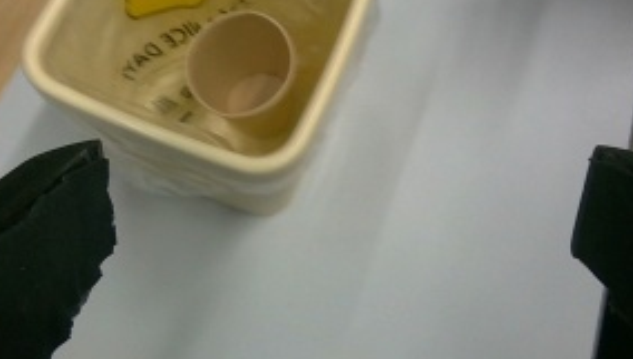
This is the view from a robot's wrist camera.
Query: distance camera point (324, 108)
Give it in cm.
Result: roughly 24.6 centimetres
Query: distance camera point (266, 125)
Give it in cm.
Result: roughly 32.5 centimetres
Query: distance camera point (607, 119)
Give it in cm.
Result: roughly 41.0 centimetres
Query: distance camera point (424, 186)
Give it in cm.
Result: roughly 38.7 centimetres
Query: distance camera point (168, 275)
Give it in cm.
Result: roughly 35.9 centimetres
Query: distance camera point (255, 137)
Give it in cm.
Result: roughly 33.9 centimetres
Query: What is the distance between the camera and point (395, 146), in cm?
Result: roughly 39.5 centimetres
